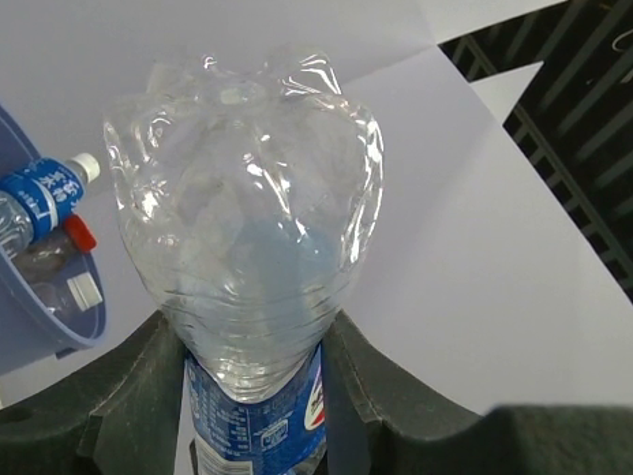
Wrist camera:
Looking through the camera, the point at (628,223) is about 337 centimeters away.
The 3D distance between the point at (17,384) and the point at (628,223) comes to 350 centimeters.
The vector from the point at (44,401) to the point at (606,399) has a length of 88 centimeters.
